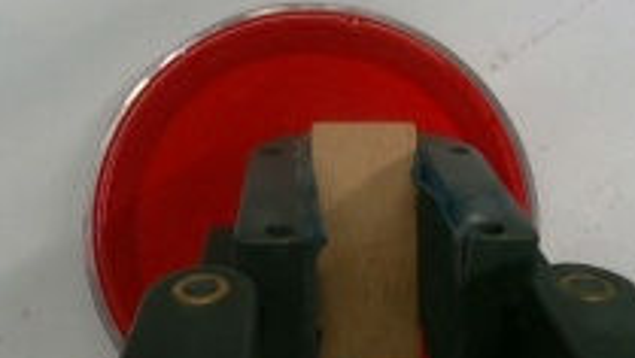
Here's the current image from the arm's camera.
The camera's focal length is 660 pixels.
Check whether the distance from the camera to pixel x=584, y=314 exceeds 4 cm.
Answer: yes
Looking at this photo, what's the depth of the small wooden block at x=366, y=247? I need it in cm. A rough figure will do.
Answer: It's roughly 10 cm from the lens.
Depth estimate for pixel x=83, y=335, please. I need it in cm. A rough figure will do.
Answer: Roughly 13 cm.
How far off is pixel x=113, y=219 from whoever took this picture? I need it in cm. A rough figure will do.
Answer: It's 12 cm away.
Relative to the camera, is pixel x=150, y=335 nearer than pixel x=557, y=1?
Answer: yes
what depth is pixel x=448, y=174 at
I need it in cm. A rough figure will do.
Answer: It's roughly 9 cm from the lens.
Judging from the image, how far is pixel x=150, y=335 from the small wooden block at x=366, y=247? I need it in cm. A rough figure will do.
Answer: approx 4 cm
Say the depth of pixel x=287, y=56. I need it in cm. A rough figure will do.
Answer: I'd estimate 12 cm.
